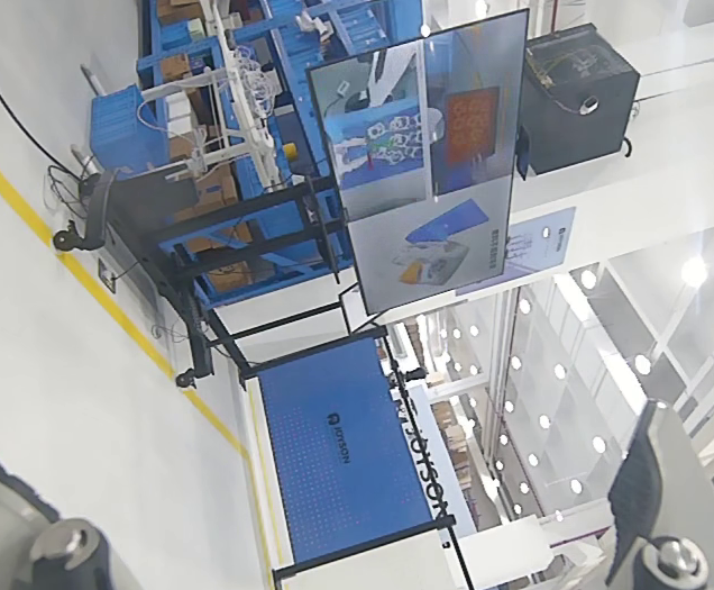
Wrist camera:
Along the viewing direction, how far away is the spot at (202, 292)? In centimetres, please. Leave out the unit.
315
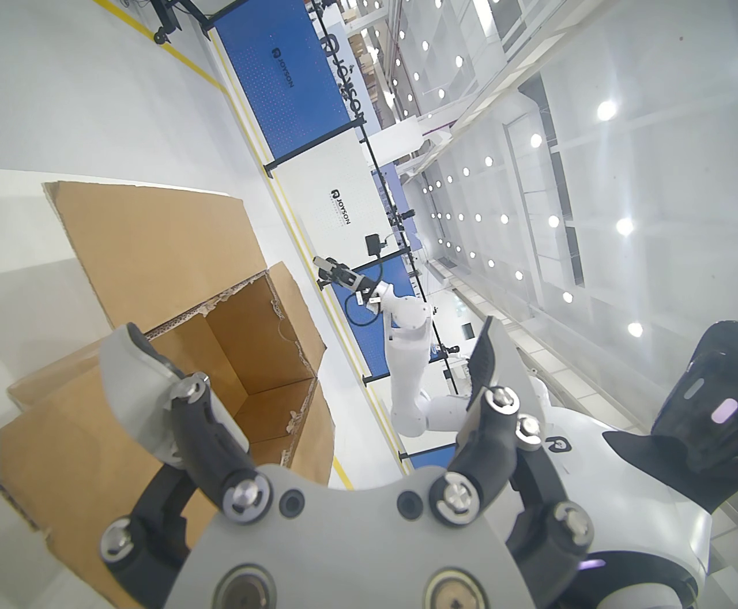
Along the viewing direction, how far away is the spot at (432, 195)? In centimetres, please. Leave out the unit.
758
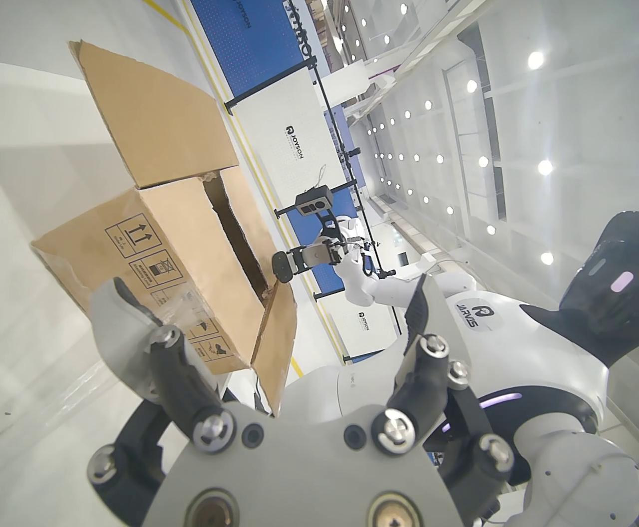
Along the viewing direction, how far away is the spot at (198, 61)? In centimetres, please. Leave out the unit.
243
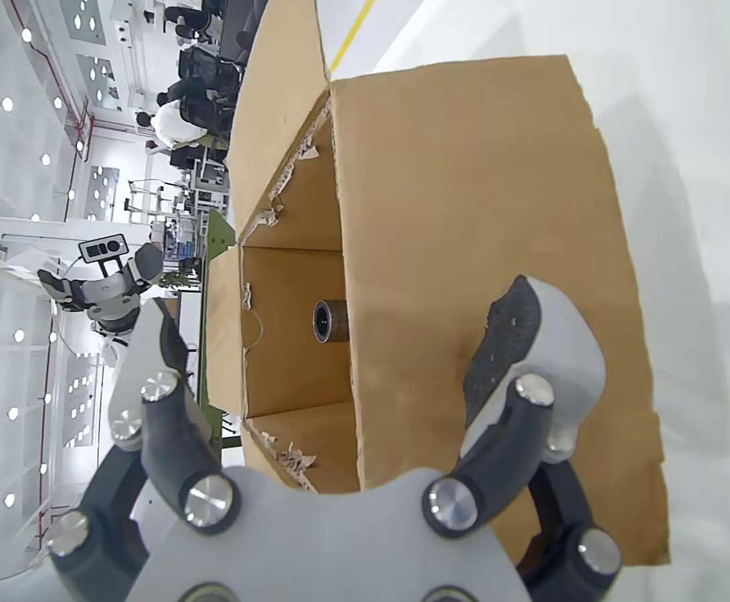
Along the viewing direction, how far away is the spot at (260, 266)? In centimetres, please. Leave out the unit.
42
